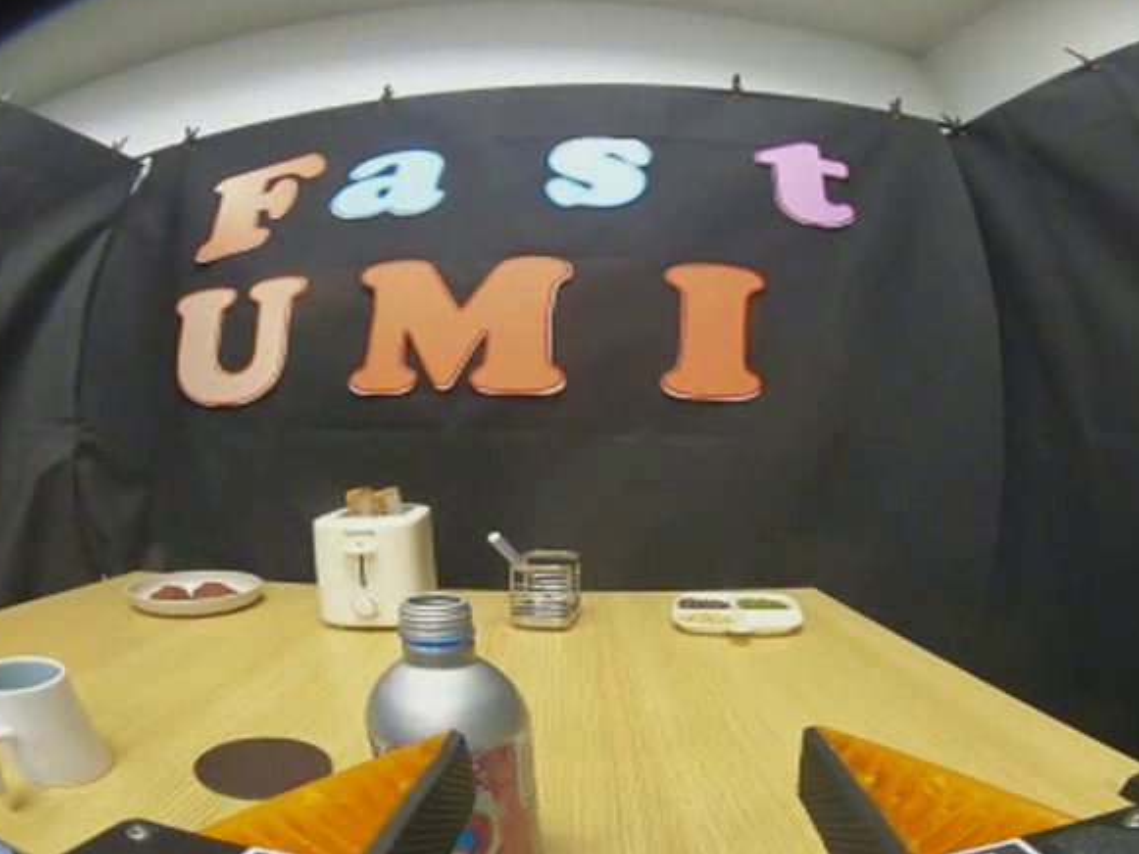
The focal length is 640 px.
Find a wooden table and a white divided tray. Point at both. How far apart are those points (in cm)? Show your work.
Wooden table: pixel (714, 807), depth ≈ 34.0 cm
White divided tray: pixel (736, 614), depth ≈ 74.9 cm
Gap across the image ≈ 10.8 cm
Depth gap = 74.9 - 34.0 = 40.9 cm
Total distance = √(gap across the image² + depth gap²) = √(10.8² + 40.9²) = 42.3 cm
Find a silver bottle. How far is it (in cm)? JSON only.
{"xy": [445, 692], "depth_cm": 20.2}
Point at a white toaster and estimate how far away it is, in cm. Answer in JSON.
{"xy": [375, 559], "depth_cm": 69.8}
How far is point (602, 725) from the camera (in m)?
0.47
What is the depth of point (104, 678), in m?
0.44
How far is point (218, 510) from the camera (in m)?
0.98
